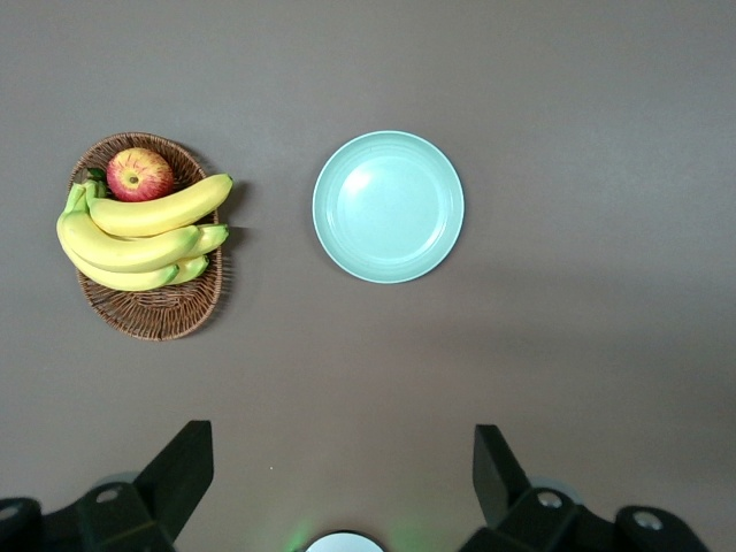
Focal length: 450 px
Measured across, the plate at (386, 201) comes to 198 mm.
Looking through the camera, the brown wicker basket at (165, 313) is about 632 mm away.
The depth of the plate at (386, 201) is 603 mm.
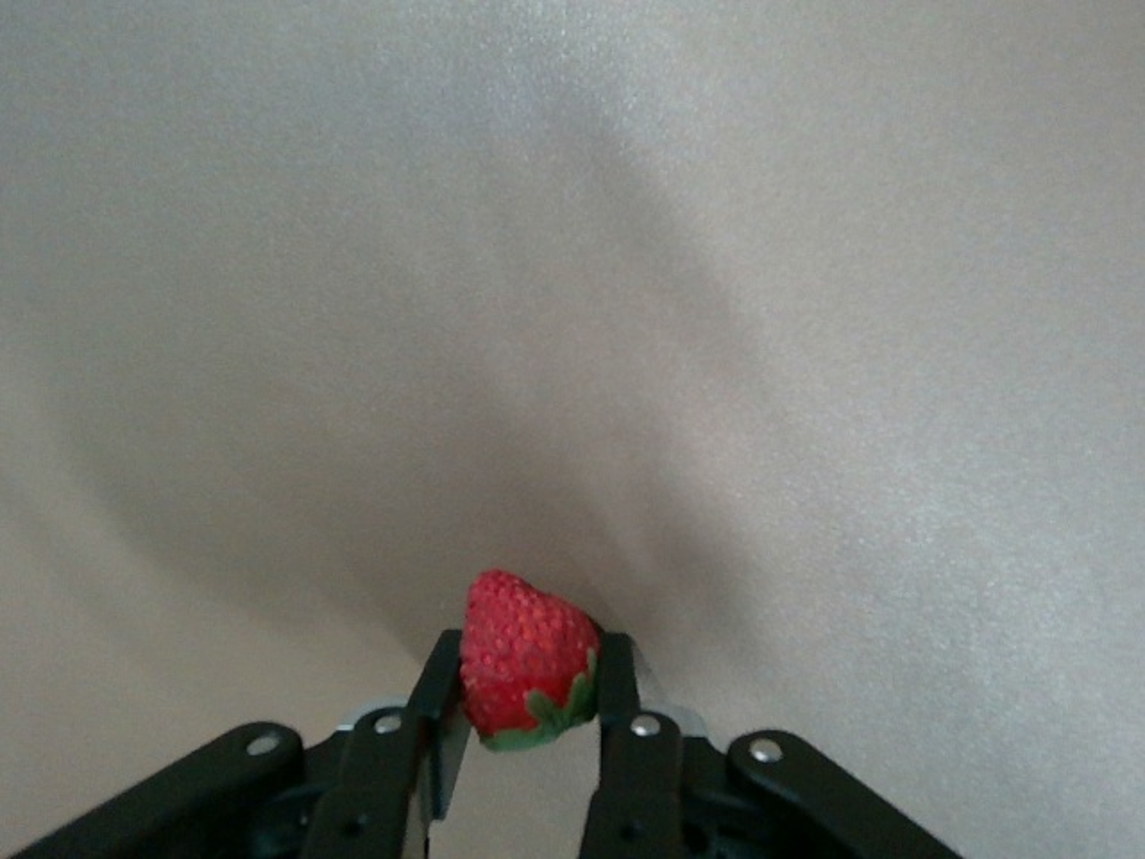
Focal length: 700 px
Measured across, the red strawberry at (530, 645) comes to 26 mm.
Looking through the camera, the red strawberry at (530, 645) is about 135 mm away.
